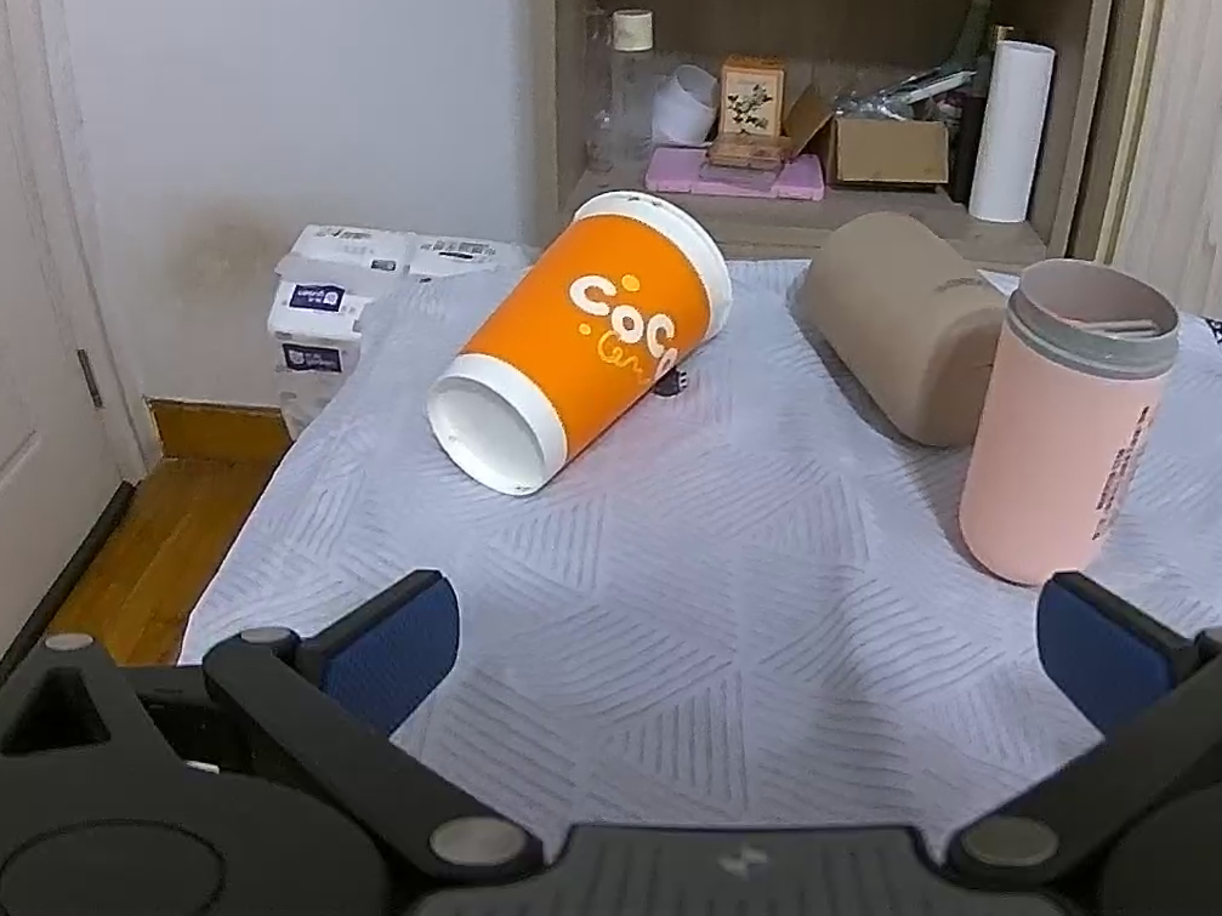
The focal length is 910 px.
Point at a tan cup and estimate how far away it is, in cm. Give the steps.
Position in the image: (904, 326)
Edge pixels: (856, 381), (974, 270)
Size in the image = sqrt((974 - 856)^2 + (381 - 270)^2) = 162 px
Actual size: about 7.2 cm
Distance from the camera = focal length * actual size / size in the image = 910 * 7.2 / 162 = 40.4 cm
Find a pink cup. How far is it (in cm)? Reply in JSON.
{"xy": [1072, 422], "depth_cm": 28.3}
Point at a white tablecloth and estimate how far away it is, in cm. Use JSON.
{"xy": [752, 590], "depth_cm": 32.2}
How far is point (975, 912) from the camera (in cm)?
5.2
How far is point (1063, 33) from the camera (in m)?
0.766
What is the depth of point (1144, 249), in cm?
74.9
